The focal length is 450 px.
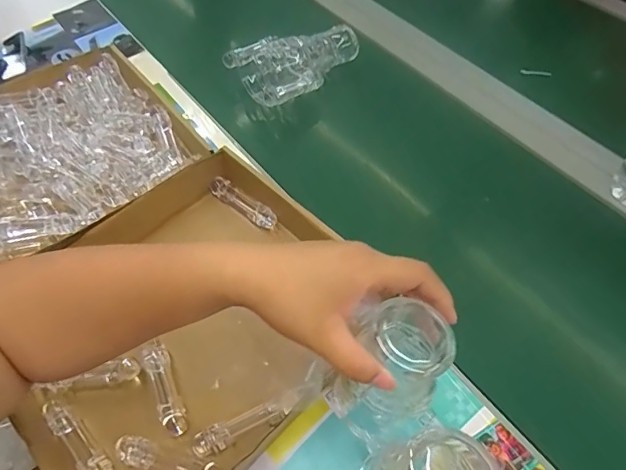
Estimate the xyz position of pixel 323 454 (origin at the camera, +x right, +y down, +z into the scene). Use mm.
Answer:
(10, 201, 416)

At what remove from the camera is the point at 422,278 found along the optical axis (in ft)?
0.930

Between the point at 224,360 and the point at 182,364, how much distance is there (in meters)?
0.048

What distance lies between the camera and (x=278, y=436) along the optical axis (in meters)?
0.411

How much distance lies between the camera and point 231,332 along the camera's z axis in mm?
434

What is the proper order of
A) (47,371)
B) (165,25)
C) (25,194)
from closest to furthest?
(47,371)
(25,194)
(165,25)

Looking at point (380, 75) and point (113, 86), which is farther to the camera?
point (380, 75)

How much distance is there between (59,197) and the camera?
21.00 inches

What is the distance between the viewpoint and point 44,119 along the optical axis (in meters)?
0.574

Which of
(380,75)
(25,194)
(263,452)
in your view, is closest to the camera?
(263,452)

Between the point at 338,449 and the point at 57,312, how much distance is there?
269 mm

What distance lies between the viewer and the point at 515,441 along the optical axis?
0.406 m

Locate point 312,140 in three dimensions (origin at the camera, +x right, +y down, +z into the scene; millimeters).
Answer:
(0, -162, 779)

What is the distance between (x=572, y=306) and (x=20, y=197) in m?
0.711

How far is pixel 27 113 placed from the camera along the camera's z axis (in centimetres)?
57.2

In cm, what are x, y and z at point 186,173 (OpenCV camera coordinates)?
(-14.4, -7.0, 51.6)

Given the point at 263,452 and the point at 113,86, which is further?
the point at 113,86

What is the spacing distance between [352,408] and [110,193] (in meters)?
0.354

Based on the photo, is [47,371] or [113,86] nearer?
[47,371]

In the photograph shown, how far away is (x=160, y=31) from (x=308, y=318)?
5.066 feet

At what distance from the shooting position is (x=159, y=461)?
39.3 centimetres

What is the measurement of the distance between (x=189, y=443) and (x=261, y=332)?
11.5cm

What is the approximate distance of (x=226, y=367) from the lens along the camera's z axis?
0.419 meters
